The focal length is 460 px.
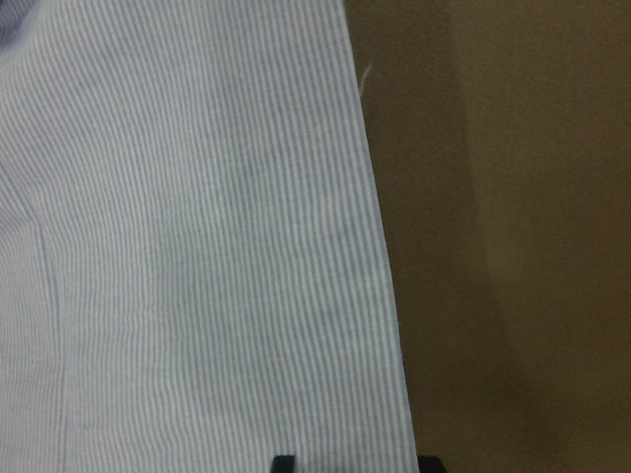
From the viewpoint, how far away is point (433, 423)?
0.17 m

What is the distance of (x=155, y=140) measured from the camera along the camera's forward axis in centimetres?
18.0

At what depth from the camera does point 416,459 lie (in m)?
0.16

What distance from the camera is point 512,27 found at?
0.14 metres

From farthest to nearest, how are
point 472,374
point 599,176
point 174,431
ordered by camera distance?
1. point 174,431
2. point 472,374
3. point 599,176

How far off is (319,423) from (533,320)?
8.4 cm

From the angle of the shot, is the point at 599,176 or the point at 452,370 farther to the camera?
the point at 452,370

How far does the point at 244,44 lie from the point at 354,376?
0.411ft

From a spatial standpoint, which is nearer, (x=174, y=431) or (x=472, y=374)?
(x=472, y=374)

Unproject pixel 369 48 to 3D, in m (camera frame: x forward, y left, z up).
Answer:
(0.158, -0.018, 0.064)

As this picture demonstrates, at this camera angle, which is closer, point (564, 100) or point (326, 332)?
point (564, 100)

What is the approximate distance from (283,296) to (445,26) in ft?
0.36

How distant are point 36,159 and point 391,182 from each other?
0.15m

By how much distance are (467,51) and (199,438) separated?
177 mm

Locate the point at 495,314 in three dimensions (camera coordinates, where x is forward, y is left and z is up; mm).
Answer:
(157, -62, -28)

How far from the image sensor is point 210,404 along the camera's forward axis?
183 mm

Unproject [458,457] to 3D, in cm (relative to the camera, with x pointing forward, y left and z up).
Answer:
(16.8, -5.2, -8.2)

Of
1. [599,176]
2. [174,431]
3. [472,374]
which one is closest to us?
[599,176]

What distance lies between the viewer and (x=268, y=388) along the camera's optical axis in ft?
0.57

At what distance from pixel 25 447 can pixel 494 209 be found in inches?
9.57

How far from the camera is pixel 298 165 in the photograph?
163mm

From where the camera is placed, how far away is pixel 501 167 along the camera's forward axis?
15.0 centimetres

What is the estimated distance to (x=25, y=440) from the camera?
8.77 inches
